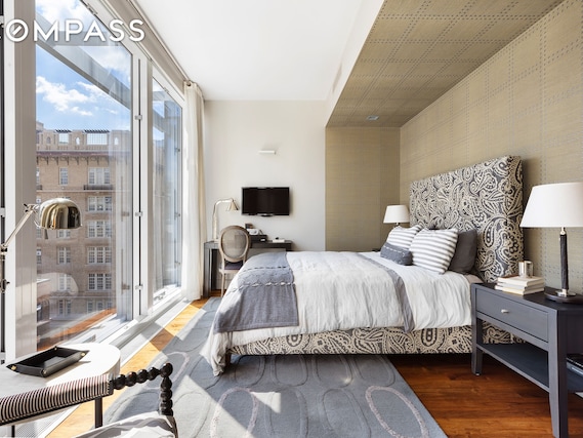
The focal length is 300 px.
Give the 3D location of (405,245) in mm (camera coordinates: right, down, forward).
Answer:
(1101, 258, 2928)

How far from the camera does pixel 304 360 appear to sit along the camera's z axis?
2265 mm

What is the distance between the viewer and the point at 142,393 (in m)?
1.86

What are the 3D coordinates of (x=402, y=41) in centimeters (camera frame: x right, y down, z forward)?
(84, -135, 230)

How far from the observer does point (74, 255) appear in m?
2.20

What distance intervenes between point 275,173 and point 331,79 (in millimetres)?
1539

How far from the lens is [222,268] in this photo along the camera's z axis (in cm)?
383

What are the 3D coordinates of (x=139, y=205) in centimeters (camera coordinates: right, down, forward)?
(-153, -13, 303)

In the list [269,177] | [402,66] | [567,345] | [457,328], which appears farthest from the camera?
[269,177]

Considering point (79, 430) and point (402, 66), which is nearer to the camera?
point (79, 430)

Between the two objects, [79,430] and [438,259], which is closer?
[79,430]

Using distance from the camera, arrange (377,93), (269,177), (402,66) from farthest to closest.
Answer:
(269,177)
(377,93)
(402,66)

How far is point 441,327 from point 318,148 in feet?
10.6

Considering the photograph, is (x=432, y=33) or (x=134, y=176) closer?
(x=432, y=33)

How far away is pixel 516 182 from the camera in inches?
86.2

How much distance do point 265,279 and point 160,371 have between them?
1246 mm

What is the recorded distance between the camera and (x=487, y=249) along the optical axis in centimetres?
235

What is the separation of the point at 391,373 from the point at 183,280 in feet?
9.47

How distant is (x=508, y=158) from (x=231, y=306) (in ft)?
7.33

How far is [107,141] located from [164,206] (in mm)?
1259

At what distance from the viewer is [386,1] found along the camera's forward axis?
190cm

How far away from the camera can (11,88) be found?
1530 mm

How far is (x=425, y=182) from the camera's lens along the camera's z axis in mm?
3508
